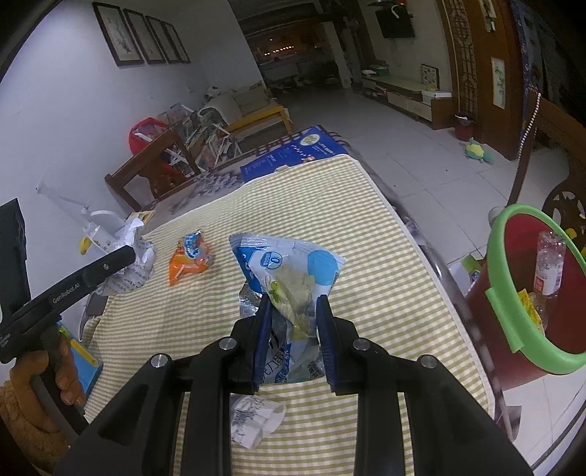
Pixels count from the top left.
Can you estimate how far point (252, 382) is from the blue-white wrapper at (289, 275), in mm? Just the number.
Answer: 66
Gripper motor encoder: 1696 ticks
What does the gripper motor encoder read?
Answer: The gripper motor encoder reads 1696 ticks.
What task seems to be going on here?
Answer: Crumpled wrappers seem to be getting cleared off the table, perhaps into the bin.
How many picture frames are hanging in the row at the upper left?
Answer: Four frames
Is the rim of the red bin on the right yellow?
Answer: No, the rim of that bin is light green.
